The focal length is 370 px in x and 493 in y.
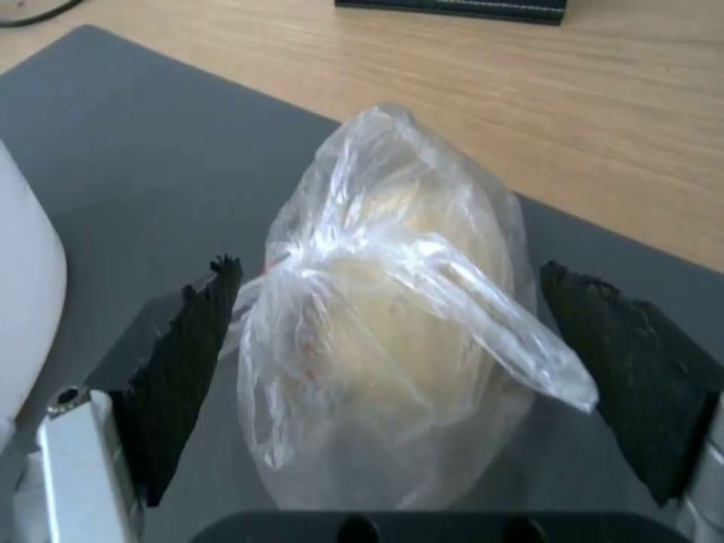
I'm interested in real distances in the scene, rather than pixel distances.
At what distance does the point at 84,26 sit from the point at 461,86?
41.8 cm

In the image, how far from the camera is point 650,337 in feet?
0.27

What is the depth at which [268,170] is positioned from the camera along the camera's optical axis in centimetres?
23.5

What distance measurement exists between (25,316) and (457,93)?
25.7 centimetres

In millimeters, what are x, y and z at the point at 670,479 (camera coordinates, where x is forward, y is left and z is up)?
(77, -63, -33)

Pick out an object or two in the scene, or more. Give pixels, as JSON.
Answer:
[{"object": "knotted clear bag", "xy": [377, 325]}]

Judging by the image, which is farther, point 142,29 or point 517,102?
point 142,29

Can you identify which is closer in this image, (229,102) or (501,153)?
(501,153)

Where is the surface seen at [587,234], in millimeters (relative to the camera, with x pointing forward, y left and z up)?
(179, -107, 12)

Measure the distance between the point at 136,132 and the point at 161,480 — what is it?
10.31 inches

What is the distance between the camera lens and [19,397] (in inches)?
6.60

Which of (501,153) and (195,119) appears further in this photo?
(195,119)

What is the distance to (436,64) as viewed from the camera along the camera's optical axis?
27.5 cm

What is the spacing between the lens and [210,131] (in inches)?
10.50

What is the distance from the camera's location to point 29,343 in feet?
0.56

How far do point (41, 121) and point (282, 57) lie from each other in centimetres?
20.3

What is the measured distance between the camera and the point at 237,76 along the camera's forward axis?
1.009 ft

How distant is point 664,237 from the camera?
6.78 inches
